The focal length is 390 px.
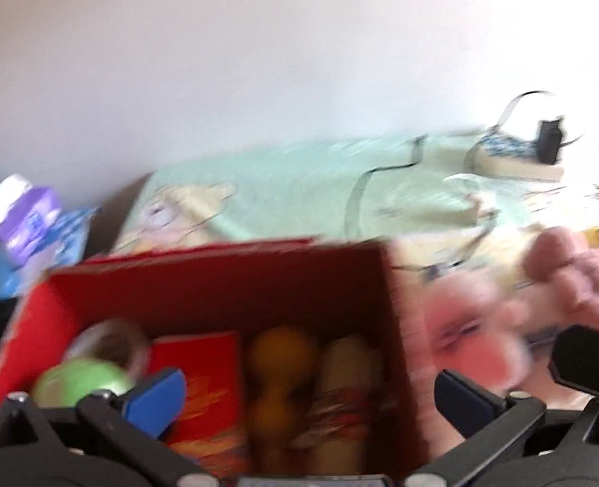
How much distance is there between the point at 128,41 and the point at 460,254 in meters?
0.596

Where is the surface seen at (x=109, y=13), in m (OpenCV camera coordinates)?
(-0.309, -0.380, 0.493)

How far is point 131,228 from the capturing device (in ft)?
1.786

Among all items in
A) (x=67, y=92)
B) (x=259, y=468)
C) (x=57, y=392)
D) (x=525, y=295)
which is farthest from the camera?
(x=67, y=92)

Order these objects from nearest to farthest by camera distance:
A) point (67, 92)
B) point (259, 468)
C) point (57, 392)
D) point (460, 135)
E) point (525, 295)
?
point (57, 392)
point (259, 468)
point (525, 295)
point (67, 92)
point (460, 135)

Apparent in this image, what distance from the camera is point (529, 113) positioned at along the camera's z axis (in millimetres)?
651

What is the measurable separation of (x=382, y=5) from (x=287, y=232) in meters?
0.398

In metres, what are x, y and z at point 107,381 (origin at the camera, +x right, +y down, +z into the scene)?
(-0.127, 0.087, 0.219)

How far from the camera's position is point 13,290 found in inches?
18.70

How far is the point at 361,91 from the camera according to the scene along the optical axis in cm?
62.7

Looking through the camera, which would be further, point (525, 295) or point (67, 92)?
point (67, 92)

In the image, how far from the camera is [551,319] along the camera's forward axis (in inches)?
10.74

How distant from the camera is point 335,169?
2.007 ft

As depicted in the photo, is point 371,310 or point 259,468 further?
point 371,310

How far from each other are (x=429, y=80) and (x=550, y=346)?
0.511 metres

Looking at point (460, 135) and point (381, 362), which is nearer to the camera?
point (381, 362)

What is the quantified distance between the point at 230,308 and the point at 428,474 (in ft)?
0.854

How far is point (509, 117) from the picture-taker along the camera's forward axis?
25.94 inches

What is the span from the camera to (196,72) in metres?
0.584

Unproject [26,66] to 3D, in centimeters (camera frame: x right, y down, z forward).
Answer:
(-49.3, -33.3, 51.8)

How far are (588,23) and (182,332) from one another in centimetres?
87.1

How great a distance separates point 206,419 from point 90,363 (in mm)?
95

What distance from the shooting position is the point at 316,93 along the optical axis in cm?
62.7
